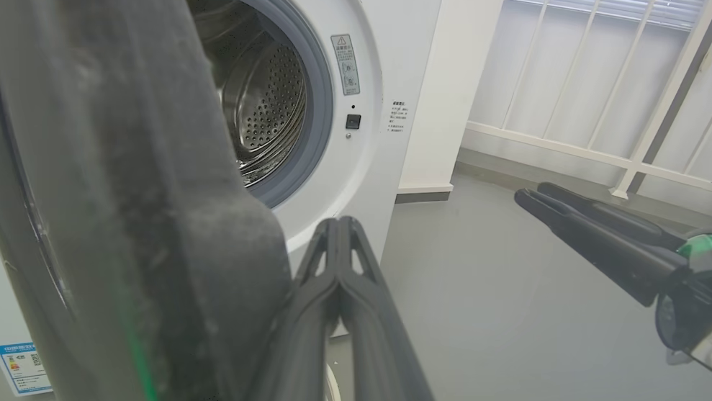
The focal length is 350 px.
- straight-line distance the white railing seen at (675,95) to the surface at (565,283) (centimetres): 116
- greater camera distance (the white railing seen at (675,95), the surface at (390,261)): white railing seen at (675,95)
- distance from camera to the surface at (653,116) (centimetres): 159
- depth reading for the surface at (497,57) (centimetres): 178
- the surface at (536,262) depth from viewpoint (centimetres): 117
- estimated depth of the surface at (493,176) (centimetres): 178
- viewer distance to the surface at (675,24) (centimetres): 144
